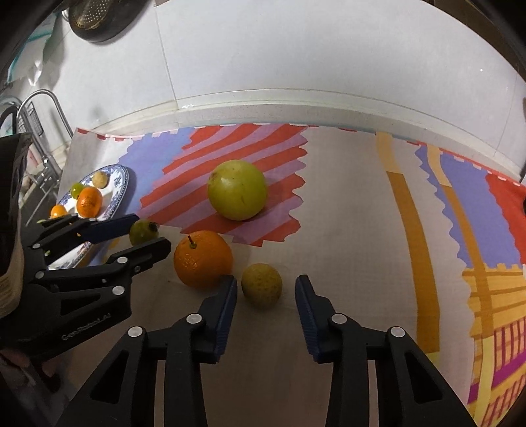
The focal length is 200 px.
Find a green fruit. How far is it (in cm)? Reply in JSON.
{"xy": [143, 230], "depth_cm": 14.8}
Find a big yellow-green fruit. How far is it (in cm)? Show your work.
Pixel: (236, 184)
Opposite edges: (237, 160), (237, 220)
Size in the image = 220 − 160 = 60 px
True size ≈ 4.7 cm
Distance from the camera = focal length × true size / size in the image = 200 × 4.7 / 60 = 15.7 cm
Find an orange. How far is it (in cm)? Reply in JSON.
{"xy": [201, 257], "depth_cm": 11.7}
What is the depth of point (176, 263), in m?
0.12
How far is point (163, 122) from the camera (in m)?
0.29
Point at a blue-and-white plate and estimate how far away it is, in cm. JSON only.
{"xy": [114, 191], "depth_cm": 21.2}
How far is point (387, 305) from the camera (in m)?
0.12
